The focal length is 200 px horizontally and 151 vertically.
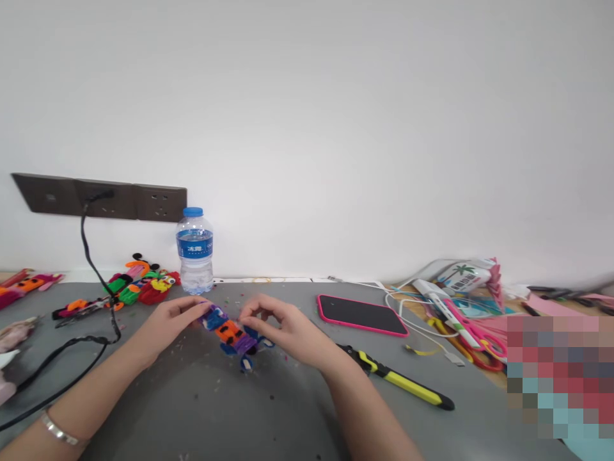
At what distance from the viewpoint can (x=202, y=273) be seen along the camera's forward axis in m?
0.33

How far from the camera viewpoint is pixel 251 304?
0.26 meters

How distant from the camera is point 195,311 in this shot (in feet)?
0.73

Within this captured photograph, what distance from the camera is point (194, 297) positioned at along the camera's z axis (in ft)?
0.83

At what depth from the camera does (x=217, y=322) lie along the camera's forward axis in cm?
22.8

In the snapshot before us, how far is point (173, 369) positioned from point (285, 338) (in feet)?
0.55

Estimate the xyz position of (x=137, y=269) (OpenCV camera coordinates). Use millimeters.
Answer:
(-336, 106, 319)

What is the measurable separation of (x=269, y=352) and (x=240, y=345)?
3.76 inches

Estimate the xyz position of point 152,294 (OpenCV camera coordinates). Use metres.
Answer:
(-0.267, 0.153, 0.289)

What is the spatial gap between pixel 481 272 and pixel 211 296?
0.61 meters

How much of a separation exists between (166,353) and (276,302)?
19.1cm

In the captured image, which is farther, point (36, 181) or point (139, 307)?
point (139, 307)

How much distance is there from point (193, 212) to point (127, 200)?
4.45 inches

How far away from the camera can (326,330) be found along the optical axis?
381mm

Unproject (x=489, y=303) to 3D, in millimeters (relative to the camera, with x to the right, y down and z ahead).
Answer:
(413, 235, 664)

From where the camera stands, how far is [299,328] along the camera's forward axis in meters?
0.25

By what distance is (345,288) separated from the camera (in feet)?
1.71

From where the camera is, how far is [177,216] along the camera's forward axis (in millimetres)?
297

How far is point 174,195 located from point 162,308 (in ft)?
0.73
